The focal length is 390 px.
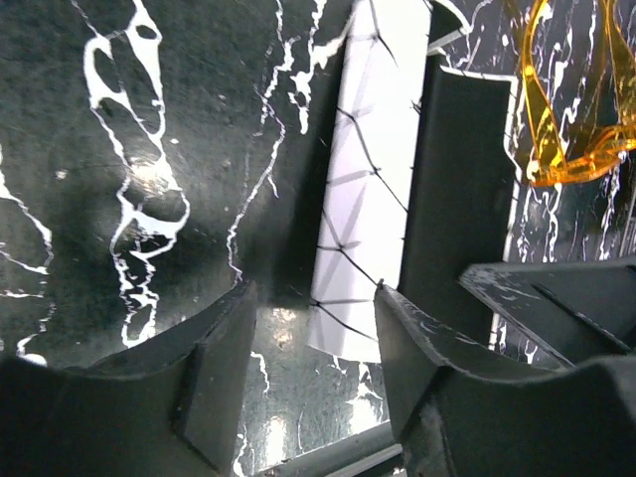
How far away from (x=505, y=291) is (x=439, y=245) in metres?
0.042

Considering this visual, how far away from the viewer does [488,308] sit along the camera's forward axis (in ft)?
0.744

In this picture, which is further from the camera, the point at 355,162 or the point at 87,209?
the point at 355,162

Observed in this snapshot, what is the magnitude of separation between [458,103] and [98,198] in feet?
0.599

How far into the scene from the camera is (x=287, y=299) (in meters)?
0.192

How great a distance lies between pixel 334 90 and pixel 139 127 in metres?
0.091

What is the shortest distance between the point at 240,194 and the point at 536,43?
251mm

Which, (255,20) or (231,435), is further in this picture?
(255,20)

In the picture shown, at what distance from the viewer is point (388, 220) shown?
0.559ft

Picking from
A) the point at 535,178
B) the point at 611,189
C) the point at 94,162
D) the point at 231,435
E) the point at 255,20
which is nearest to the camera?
the point at 231,435

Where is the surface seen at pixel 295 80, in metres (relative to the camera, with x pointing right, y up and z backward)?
(-0.011, 0.072, -0.172)

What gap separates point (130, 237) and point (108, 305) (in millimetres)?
27

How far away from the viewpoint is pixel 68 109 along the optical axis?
126mm

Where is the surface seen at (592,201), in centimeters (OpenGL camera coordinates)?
(27.4, 4.1, -38.4)

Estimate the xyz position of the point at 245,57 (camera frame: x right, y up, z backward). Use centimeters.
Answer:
(-3.0, 7.5, -15.7)

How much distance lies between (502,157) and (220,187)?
0.522 ft

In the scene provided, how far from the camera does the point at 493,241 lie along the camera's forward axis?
22.3cm

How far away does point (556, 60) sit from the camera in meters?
0.296

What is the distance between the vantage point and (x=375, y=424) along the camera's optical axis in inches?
9.85

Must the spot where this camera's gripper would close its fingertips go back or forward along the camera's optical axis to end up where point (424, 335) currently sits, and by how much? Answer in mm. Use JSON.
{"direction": "back", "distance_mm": 56}

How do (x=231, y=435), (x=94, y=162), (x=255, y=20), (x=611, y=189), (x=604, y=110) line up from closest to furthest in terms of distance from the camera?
(x=231, y=435)
(x=94, y=162)
(x=255, y=20)
(x=604, y=110)
(x=611, y=189)

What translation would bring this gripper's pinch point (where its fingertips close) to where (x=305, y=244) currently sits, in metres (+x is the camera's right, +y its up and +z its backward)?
(-0.005, 0.018, -0.043)

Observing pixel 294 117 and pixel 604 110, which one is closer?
pixel 294 117

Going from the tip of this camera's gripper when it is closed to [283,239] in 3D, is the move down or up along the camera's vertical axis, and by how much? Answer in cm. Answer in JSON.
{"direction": "up", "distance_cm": 2.0}

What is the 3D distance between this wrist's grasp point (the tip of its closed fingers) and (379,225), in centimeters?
4.3

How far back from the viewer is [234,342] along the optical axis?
0.360ft

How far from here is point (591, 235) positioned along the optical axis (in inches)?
15.67
